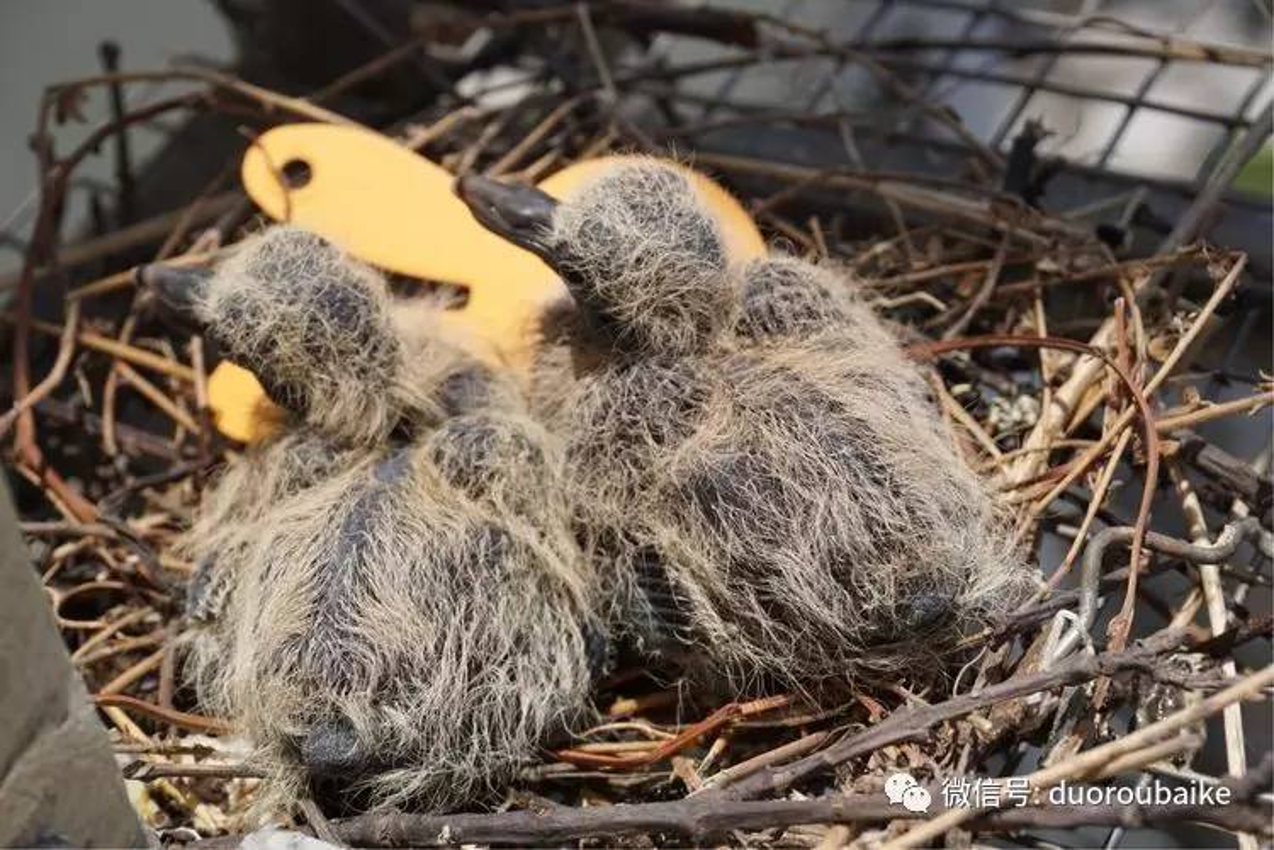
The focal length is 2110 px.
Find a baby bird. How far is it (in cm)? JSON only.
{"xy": [381, 544], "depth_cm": 26.3}
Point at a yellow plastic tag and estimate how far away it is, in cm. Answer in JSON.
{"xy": [413, 242], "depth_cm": 31.0}
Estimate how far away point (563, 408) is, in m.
0.286
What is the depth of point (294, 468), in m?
0.285
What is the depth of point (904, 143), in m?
0.366
